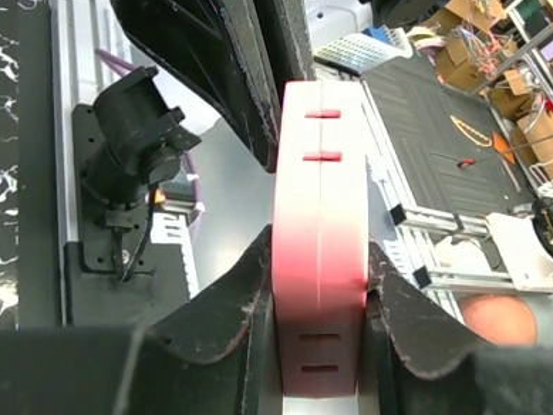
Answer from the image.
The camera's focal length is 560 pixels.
What's the z-distance of the point at <498, 249> from the camera? Give it in meters. Reply in plain English.
=> 1.01 m or so.
Which has more distance from the camera: the point at <498, 9> or the point at <434, 191>? Reply in plain English.
=> Farther: the point at <498, 9>
What's the camera depth reading for the point at <525, 148>? Give it in meters. Reply in plain English.
=> Maybe 3.61 m.
Tell me: the point at <431, 46> or the point at <272, 404>, which is nearer the camera? Reply in plain English.
=> The point at <272, 404>, by the look of it.
